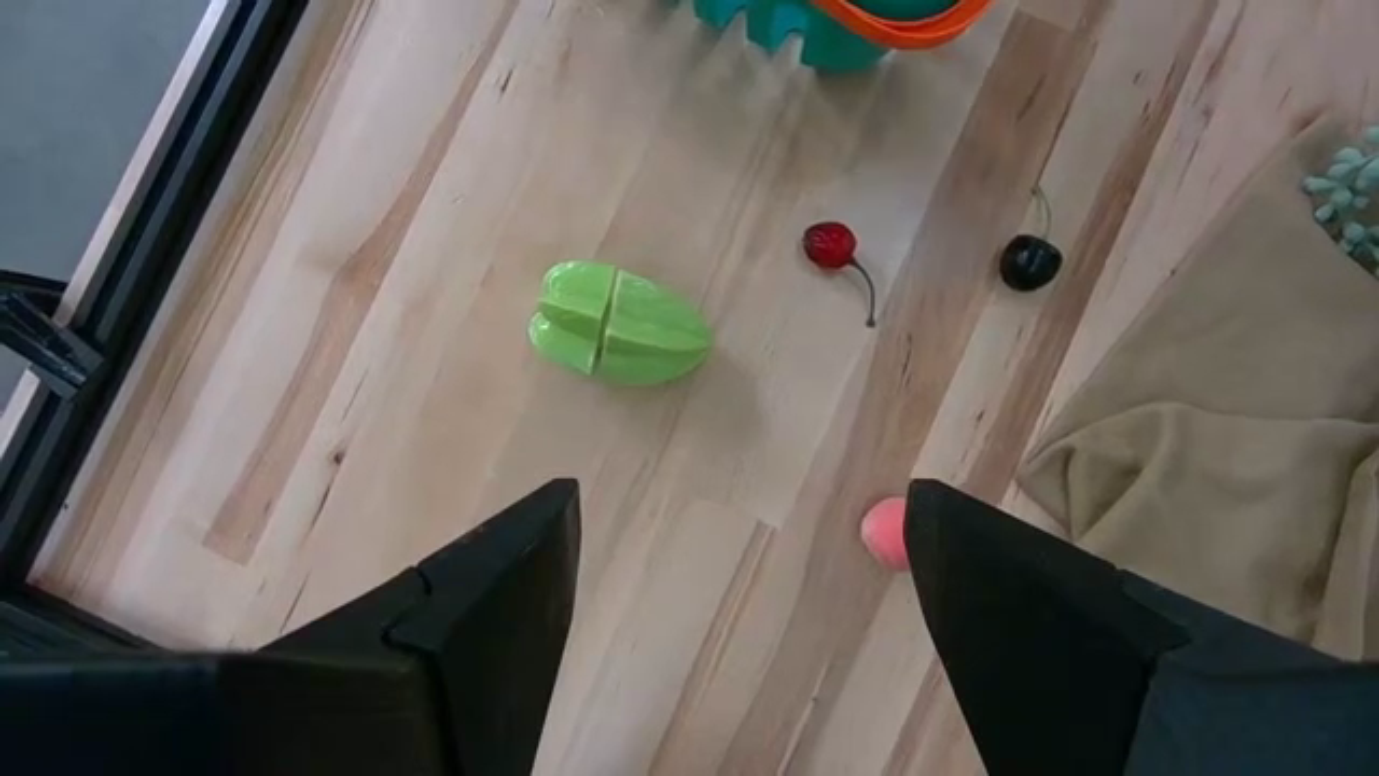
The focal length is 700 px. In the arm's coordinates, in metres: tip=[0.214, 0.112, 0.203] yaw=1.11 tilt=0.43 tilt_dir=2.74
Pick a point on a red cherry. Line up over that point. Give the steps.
Red cherry: at (830, 240)
Where the gripper would land: (732, 472)
Gap right in the picture ≈ 0.045 m
Gap up in the picture ≈ 0.104 m
Picture right, in the arm's axes = (cos(yaw), sin(yaw)) = (cos(1.11), sin(1.11)) = (0.445, 0.896)
Picture up, in the arm's axes = (-sin(yaw), cos(yaw)) = (-0.896, 0.445)
Move = gap right × picture right + gap up × picture up = 0.045 × (0.445, 0.896) + 0.104 × (-0.896, 0.445) = (-0.073, 0.087) m
New position = tip + move = (0.214, 0.112) + (-0.073, 0.087) = (0.141, 0.199) m
Distance to move = √((-0.073)² + 0.087²) = 0.114 m
Lined up to begin with (within 0.02 m)? 0.114 ≥ 0.02, so no
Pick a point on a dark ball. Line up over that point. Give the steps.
Dark ball: at (1031, 259)
Where the gripper would land: (732, 472)
Gap right in the picture ≈ 0.134 m
Gap up in the picture ≈ 0.094 m
Picture right, in the arm's axes = (cos(yaw), sin(yaw)) = (cos(1.11), sin(1.11)) = (0.445, 0.896)
Picture up, in the arm's axes = (-sin(yaw), cos(yaw)) = (-0.896, 0.445)
Move = gap right × picture right + gap up × picture up = 0.134 × (0.445, 0.896) + 0.094 × (-0.896, 0.445) = (-0.025, 0.162) m
New position = tip + move = (0.214, 0.112) + (-0.025, 0.162) = (0.189, 0.274) m
Distance to move = √((-0.025)² + 0.162²) = 0.164 m
Lined up to begin with (within 0.02 m)? 0.164 ≥ 0.02, so no
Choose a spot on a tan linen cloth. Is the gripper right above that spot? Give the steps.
Tan linen cloth: at (1199, 466)
Where the gripper would land: (732, 472)
Gap right in the picture ≈ 0.207 m
Gap up in the picture ≈ 0.001 m
Picture right, in the arm's axes = (cos(yaw), sin(yaw)) = (cos(1.11), sin(1.11)) = (0.445, 0.896)
Picture up, in the arm's axes = (-sin(yaw), cos(yaw)) = (-0.896, 0.445)
Move = gap right × picture right + gap up × picture up = 0.207 × (0.445, 0.896) + 0.001 × (-0.896, 0.445) = (0.091, 0.186) m
New position = tip + move = (0.214, 0.112) + (0.091, 0.186) = (0.305, 0.298) m
Distance to move = √(0.091² + 0.186²) = 0.207 m
Lined up (within 0.02 m)? 0.207 ≥ 0.02, so no
